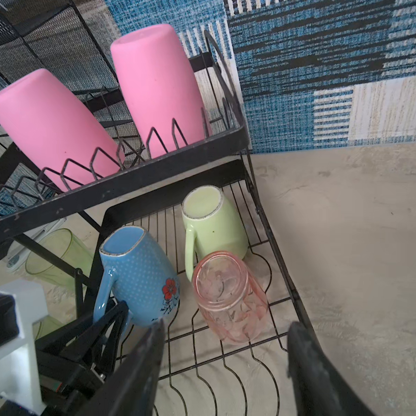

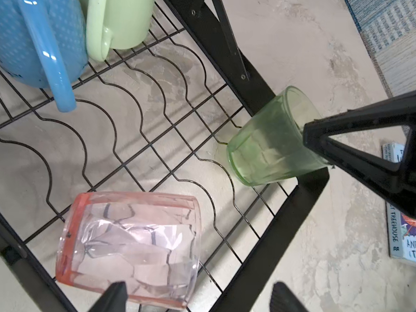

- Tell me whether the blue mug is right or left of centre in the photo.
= left
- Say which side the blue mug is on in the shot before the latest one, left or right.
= left
